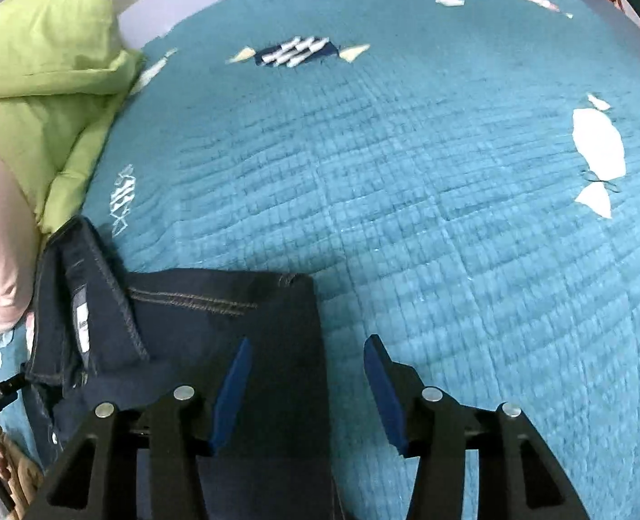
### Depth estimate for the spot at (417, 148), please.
about 182 millimeters

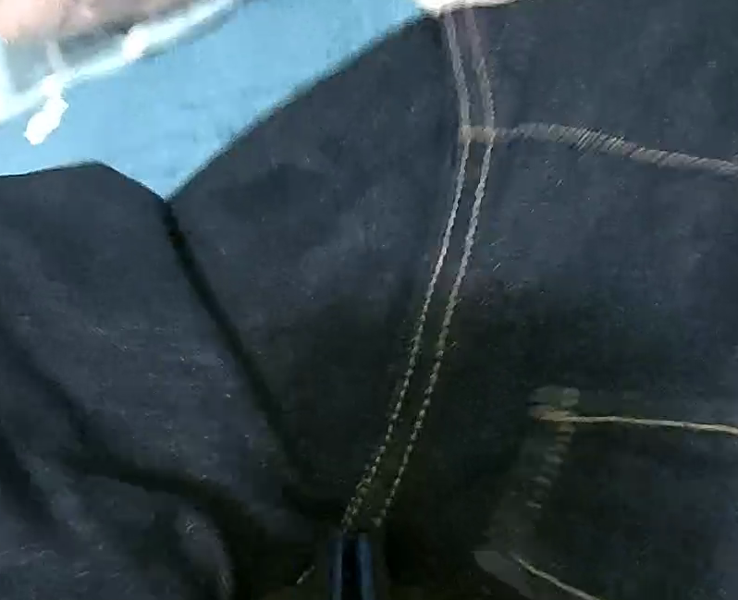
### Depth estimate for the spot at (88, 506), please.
about 109 millimeters

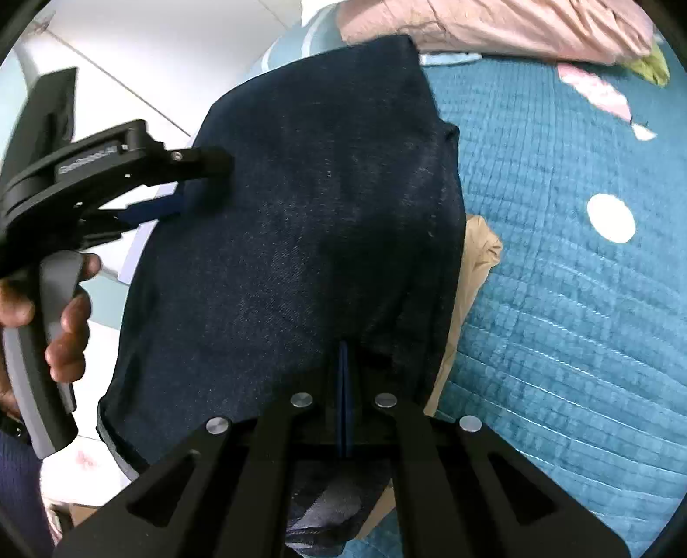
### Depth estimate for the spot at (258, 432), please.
about 61 millimeters

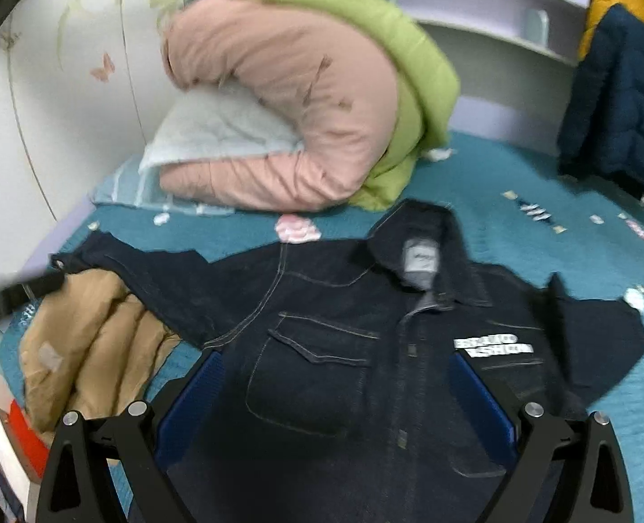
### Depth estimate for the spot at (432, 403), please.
about 248 millimeters

